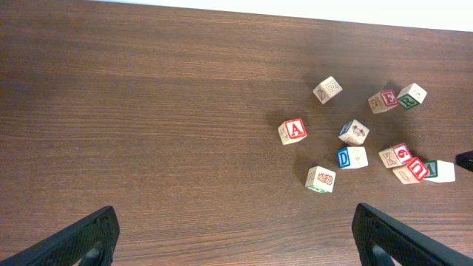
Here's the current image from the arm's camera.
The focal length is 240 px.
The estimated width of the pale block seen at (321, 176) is four centimetres.
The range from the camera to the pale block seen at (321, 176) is thirty-five centimetres.
